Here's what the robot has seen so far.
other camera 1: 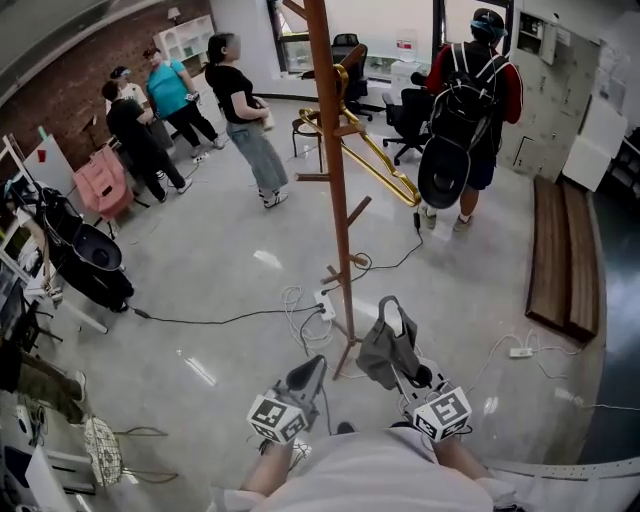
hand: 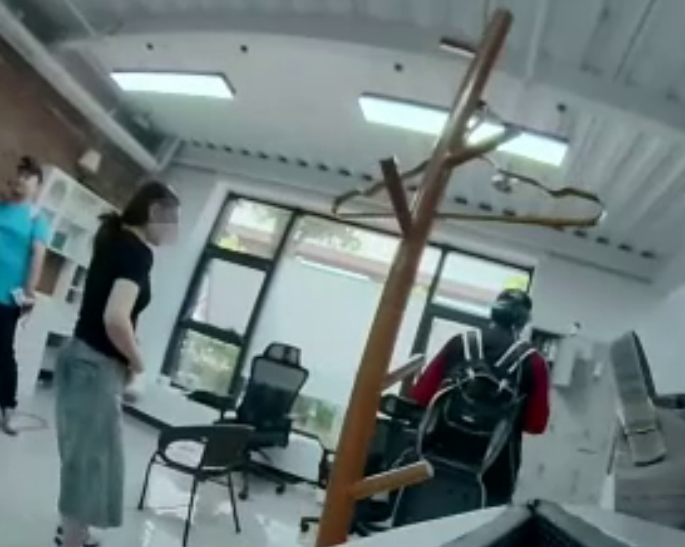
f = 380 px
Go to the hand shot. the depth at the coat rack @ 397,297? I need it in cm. 43 centimeters
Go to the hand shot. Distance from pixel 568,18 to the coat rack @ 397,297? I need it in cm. 192 centimeters
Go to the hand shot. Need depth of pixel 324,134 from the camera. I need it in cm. 349 centimeters
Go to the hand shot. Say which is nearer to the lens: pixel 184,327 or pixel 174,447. pixel 174,447
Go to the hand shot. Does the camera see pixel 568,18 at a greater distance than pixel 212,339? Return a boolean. false
